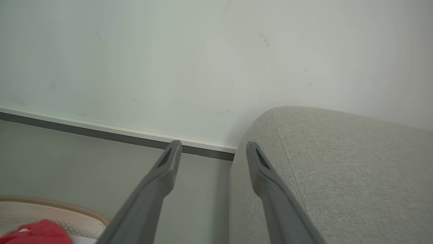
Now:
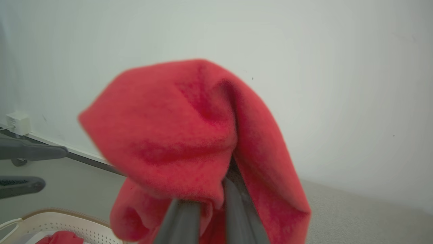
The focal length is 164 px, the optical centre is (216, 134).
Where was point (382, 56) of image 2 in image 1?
out of view
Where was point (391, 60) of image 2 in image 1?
out of view
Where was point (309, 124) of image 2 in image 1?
[365, 32]
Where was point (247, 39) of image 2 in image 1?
out of view
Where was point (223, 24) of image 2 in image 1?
out of view
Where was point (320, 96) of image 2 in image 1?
out of view
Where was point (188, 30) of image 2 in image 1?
out of view
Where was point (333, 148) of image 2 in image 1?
[392, 69]
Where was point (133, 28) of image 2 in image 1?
out of view
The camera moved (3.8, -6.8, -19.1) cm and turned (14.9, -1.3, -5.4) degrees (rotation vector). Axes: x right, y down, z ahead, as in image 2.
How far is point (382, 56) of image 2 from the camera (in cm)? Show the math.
Match in image 1: out of view, so can't triangulate
Depth by eye ≈ 47.4 cm
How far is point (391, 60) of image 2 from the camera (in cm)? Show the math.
Match in image 1: out of view, so can't triangulate
Depth by eye ≈ 47.4 cm
